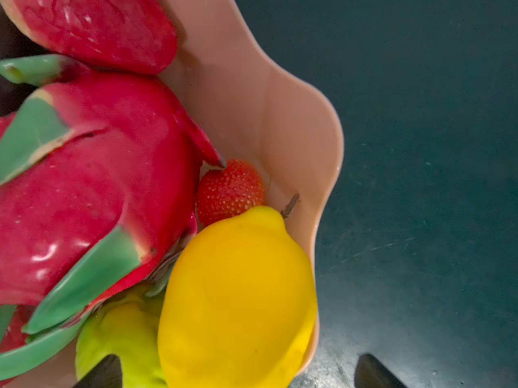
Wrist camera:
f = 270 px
Of the two sideways gaps around the pink-green toy dragon fruit at (72, 196), is the gap to the left border the larger one?
No.
If this photo were flipped top-to-bottom, would the pink-green toy dragon fruit at (72, 196) appear to the right or left of the yellow toy lemon at (236, 317)?
Left.
